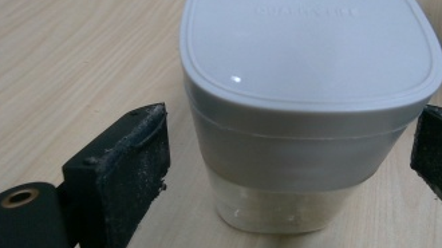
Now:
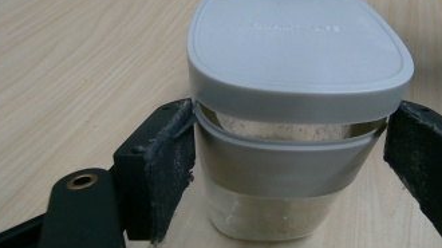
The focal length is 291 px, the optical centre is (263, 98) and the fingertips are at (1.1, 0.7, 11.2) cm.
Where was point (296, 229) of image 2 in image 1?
[310, 222]
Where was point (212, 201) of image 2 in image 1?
[217, 193]
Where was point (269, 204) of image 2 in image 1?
[281, 196]
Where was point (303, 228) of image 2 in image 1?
[317, 221]
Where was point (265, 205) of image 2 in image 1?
[276, 198]
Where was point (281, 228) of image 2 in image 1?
[293, 221]
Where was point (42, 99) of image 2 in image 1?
[42, 83]
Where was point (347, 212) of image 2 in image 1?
[366, 202]
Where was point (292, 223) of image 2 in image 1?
[305, 216]
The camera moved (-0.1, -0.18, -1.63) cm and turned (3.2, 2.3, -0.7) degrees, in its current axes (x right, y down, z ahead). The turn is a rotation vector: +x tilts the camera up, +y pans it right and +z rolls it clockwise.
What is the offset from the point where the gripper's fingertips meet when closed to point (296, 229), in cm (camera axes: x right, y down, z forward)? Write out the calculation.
Match in image 1: (310, 222)
Lens distortion: small
With the camera's turn undone = (310, 222) rotated by (-3.2, -2.3, 0.7) degrees = (297, 241)
Shift in y = 241 − 229 = 12 px
Pixels from centre = 241 − 98 = 143 px
Depth = (focal length × move down − pixels from centre × move ahead) / shift = (291 × (-0.18) − 143 × (-1.63)) / 12 = (-52.38 − (-233.09)) / 12 = 180.71 / 12 = 15.1 cm
Right of the camera = (x − centre x) × depth / focal length = (296 − 263) × 15.1 / 291 = 1.7 cm
Down from the camera = (y − centre y) × depth / focal length = (229 − 98) × 15.1 / 291 = 6.8 cm
Offset = (right, down, depth) − fingertips = (1.7, 6.8, 15.1) − (1.1, 0.7, 11.2) = (0.6, 6.1, 3.9) cm
Between the fingers? no
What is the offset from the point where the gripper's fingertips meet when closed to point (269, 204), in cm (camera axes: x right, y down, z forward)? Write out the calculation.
Match in image 1: (281, 196)
Lens distortion: small
With the camera's turn undone = (281, 196) rotated by (-3.2, -2.3, 0.7) degrees = (268, 214)
Shift in y = 214 − 204 = 10 px
Pixels from centre = 214 − 98 = 116 px
Depth = (focal length × move down − pixels from centre × move ahead) / shift = (291 × (-0.18) − 116 × (-1.63)) / 10 = (-52.38 − (-189.08)) / 10 = 136.7 / 10 = 13.7 cm
Right of the camera = (x − centre x) × depth / focal length = (269 − 263) × 13.7 / 291 = 0.3 cm
Down from the camera = (y − centre y) × depth / focal length = (204 − 98) × 13.7 / 291 = 5.0 cm
Offset = (right, down, depth) − fingertips = (0.3, 5.0, 13.7) − (1.1, 0.7, 11.2) = (-0.8, 4.3, 2.5) cm
Between the fingers? no
